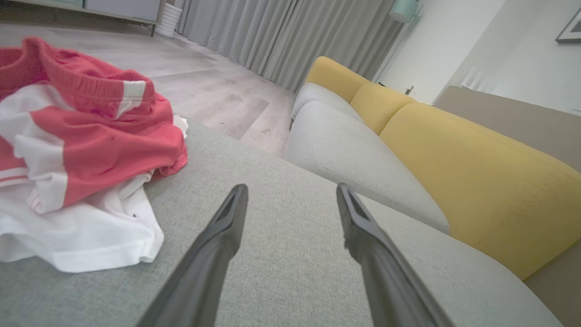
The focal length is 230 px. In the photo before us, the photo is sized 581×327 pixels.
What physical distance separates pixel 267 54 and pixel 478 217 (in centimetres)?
345.0

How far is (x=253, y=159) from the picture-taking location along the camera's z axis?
39.6 centimetres

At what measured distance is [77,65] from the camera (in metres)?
0.187

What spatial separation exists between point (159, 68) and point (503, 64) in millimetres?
2608

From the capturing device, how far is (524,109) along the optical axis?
1076 mm

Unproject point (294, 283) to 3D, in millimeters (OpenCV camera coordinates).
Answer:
(4, 120, 220)

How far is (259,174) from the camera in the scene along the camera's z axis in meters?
0.360

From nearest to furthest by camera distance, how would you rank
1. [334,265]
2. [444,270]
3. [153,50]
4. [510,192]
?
[334,265]
[444,270]
[510,192]
[153,50]

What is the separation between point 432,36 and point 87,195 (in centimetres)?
295.7

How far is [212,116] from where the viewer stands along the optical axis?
57.31 inches

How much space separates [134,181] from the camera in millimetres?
215

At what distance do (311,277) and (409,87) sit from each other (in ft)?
8.226

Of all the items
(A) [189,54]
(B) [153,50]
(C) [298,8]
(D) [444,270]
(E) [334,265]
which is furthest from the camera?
(C) [298,8]

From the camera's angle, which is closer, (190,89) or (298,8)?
(190,89)

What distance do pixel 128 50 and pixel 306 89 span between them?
59.15 inches

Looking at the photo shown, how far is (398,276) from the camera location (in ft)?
0.225

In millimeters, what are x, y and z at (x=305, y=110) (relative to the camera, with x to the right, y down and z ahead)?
(93, -321, 1395)

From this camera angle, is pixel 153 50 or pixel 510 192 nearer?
pixel 510 192

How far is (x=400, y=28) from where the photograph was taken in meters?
3.242

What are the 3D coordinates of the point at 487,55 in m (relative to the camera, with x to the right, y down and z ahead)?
(1.452, -0.801, 1.619)

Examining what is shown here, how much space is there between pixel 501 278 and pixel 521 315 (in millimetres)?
108

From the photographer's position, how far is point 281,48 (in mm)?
3428

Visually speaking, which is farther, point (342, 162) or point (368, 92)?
point (368, 92)
